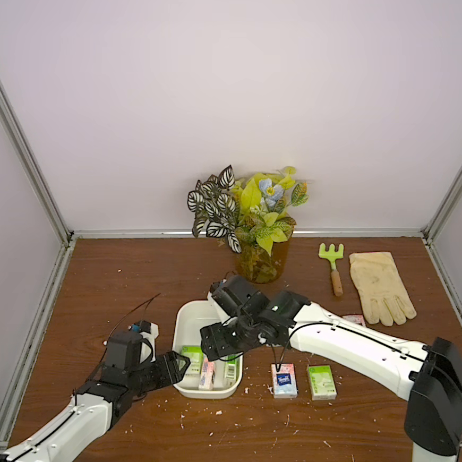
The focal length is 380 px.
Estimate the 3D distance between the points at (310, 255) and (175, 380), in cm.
59.9
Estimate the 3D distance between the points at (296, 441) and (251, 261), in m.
0.478
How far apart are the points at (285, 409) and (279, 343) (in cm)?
34.6
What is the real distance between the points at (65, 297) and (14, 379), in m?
0.248
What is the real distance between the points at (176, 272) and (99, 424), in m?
0.601
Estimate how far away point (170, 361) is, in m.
0.801
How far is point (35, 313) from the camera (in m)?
1.117
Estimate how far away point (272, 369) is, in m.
0.924
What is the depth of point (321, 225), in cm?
135.3
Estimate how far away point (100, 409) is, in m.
0.595
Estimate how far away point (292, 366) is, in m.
0.923
